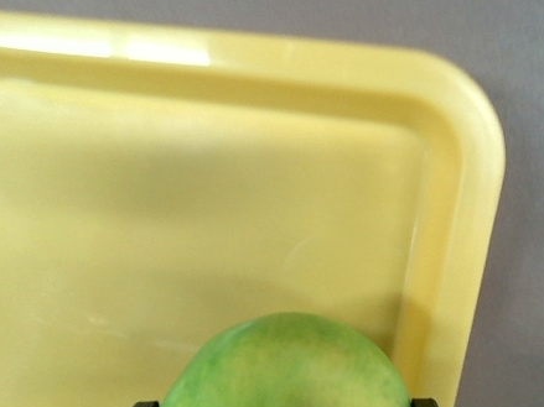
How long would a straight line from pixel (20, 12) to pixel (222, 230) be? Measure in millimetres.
Around 131 mm, point to point.
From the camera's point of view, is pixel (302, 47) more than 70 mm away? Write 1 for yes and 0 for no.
1
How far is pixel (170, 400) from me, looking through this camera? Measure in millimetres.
Its depth is about 133 mm.
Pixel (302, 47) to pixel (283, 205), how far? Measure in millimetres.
I get 64 mm.
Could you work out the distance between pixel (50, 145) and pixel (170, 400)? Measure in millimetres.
approx 142 mm
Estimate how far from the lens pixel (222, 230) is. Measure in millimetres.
Pixel (222, 230) sits about 209 mm away.
